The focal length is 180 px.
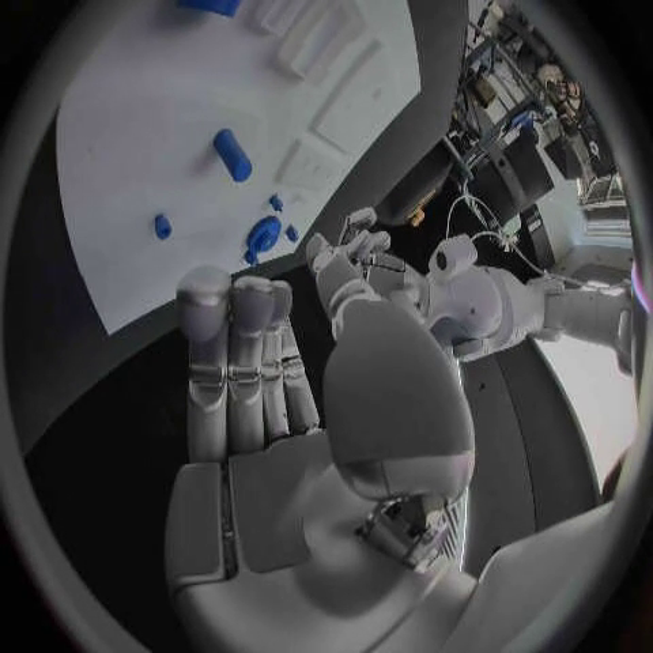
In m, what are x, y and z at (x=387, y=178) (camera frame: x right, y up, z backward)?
(0.186, 0.336, -0.436)

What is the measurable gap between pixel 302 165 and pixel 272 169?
4.1 cm

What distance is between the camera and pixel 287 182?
0.663ft

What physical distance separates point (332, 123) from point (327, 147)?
0.033 meters

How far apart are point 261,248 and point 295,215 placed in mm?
83

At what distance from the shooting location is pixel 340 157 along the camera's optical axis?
230mm

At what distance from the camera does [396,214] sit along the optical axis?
1.103m

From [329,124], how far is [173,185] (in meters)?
0.172

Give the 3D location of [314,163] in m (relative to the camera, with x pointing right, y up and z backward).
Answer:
(-0.009, 0.173, -0.206)

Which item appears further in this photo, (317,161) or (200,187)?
(317,161)

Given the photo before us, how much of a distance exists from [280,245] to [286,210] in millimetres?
93

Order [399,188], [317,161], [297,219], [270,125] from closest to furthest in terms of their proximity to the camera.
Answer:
[270,125] → [317,161] → [297,219] → [399,188]

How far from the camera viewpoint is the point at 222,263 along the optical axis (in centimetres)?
24.6

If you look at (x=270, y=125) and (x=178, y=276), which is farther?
(x=178, y=276)

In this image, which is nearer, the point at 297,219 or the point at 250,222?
the point at 250,222

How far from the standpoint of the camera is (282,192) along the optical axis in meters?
0.221

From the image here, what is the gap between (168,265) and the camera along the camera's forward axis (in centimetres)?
15.9

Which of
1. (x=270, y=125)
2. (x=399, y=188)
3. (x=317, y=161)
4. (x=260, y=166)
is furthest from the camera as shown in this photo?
(x=399, y=188)

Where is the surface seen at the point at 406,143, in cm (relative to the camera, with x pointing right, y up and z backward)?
(19.3, 33.6, -31.1)

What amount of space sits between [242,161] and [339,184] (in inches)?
10.29

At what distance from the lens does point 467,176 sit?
66.8 centimetres

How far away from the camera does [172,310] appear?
8.97 inches

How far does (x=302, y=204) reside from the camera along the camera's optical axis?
28.1 cm
